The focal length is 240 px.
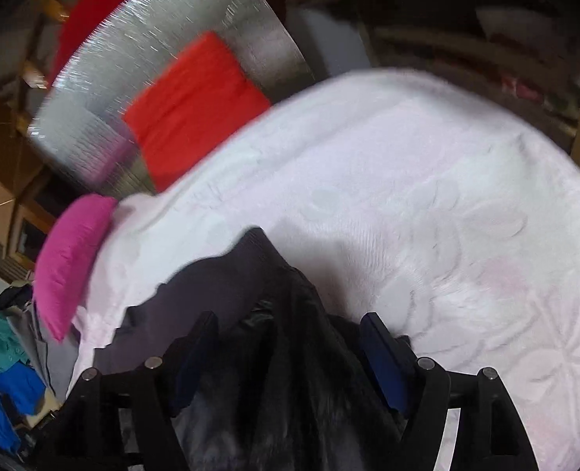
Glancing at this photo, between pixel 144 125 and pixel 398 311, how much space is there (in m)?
0.799

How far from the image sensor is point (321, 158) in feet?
0.933

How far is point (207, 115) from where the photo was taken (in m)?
0.544

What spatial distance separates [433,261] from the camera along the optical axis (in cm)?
15.8

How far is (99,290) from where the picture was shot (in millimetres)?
454

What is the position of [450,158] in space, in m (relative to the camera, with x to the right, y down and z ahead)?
(0.162, -0.080, 0.195)

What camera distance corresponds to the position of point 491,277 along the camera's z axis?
0.126 m

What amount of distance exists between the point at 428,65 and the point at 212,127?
61.3cm

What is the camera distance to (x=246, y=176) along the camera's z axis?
357 millimetres

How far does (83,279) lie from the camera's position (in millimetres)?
444

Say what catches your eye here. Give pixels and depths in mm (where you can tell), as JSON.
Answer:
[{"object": "red folded cloth", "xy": [191, 103], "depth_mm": 544}, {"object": "dark grey-black shiny garment", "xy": [242, 287]}, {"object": "magenta folded cloth", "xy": [70, 256]}, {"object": "pale pink textured bedcover", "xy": [399, 169], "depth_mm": 219}]

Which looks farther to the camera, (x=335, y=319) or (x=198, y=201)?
(x=198, y=201)

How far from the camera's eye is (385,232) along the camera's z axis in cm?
19.3

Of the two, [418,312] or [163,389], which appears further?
[418,312]

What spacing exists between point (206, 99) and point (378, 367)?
2.196 ft

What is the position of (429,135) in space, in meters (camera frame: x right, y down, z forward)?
(0.158, -0.116, 0.224)

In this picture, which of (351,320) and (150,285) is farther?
(150,285)

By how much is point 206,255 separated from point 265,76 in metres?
0.647
